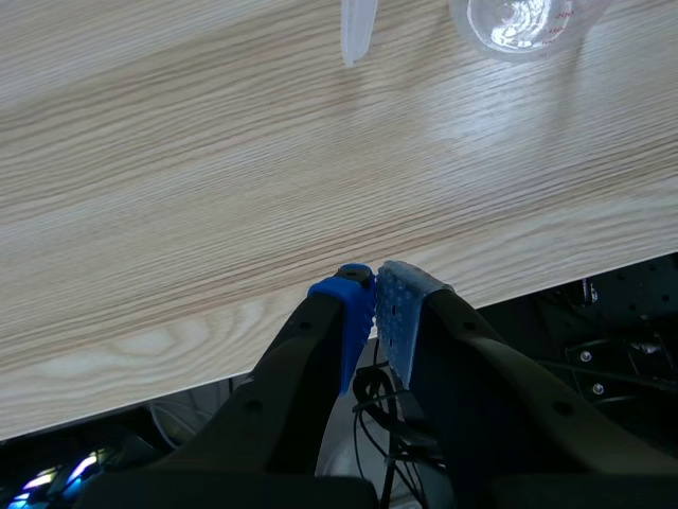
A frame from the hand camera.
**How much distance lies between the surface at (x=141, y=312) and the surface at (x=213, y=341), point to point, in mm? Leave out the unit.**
46

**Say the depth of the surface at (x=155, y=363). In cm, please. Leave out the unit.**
22.2

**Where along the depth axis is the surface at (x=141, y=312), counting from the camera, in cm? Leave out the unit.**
22.8

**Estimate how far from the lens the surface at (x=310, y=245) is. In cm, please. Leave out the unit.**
21.9

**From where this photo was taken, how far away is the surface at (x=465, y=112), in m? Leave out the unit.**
0.218

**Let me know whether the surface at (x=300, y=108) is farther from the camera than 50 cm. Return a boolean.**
false

